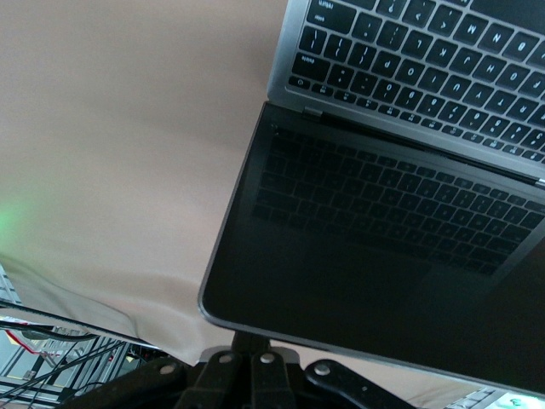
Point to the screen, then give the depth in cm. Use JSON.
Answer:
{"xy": [375, 239], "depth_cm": 16.9}

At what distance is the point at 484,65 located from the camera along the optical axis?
0.235 metres

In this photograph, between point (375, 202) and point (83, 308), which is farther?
point (83, 308)

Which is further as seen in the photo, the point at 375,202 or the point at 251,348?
the point at 375,202

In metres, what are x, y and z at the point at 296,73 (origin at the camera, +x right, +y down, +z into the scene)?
(0.017, -0.103, 0.252)

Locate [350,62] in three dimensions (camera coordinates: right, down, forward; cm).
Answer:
(5.6, -10.8, 24.3)

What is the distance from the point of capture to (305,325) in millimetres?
117

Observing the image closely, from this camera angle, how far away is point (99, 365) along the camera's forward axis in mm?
1117

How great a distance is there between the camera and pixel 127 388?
9.8 cm

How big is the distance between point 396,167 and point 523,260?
0.098m

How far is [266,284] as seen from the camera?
0.127 m

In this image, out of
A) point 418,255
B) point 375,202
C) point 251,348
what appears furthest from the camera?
point 375,202

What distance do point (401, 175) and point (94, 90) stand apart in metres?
0.265

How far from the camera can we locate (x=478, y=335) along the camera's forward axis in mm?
135

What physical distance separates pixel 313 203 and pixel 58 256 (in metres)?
0.424

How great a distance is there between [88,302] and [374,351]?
535 mm

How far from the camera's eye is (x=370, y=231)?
17.3 cm

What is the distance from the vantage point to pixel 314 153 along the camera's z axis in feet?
0.738
